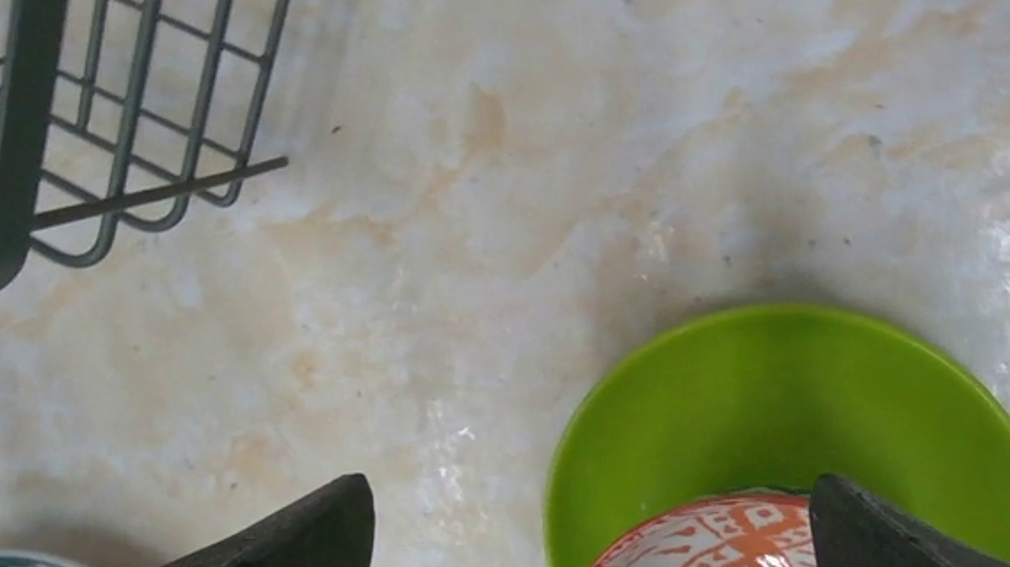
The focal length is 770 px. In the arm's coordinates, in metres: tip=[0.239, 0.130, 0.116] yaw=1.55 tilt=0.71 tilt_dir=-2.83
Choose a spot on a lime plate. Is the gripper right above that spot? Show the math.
Lime plate: at (781, 393)
Going straight down, the gripper lands at: (678, 388)
Offset right in the picture ≈ 0.031 m
Offset up in the picture ≈ -0.001 m
Picture right, in the arm's axes = (cos(yaw), sin(yaw)) = (cos(1.55), sin(1.55)) = (0.021, 1.000)
Picture up, in the arm's axes = (-sin(yaw), cos(yaw)) = (-1.000, 0.021)
Move = offset right × picture right + offset up × picture up = 0.031 × (0.021, 1.000) + (-0.001) × (-1.000, 0.021) = (0.002, 0.031) m
Target = tip + move = (0.239, 0.130) + (0.002, 0.031) = (0.241, 0.161) m
Distance to move = √(0.002² + 0.031²) = 0.031 m
Lined up (within 0.02 m)? 0.031 ≥ 0.02, so no
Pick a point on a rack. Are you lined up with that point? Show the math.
Rack: at (32, 73)
Going straight down, the gripper lands at: (678, 388)
Offset right in the picture ≈ -0.110 m
Offset up in the picture ≈ 0.078 m
Picture right, in the arm's axes = (cos(yaw), sin(yaw)) = (cos(1.55), sin(1.55)) = (0.021, 1.000)
Picture up, in the arm's axes = (-sin(yaw), cos(yaw)) = (-1.000, 0.021)
Move = offset right × picture right + offset up × picture up = -0.110 × (0.021, 1.000) + 0.078 × (-1.000, 0.021) = (-0.080, -0.108) m
Target = tip + move = (0.239, 0.130) + (-0.080, -0.108) = (0.159, 0.022) m
Distance to move = √((-0.080)² + (-0.108)²) = 0.134 m
Lined up (within 0.02 m)? 0.134 ≥ 0.02, so no
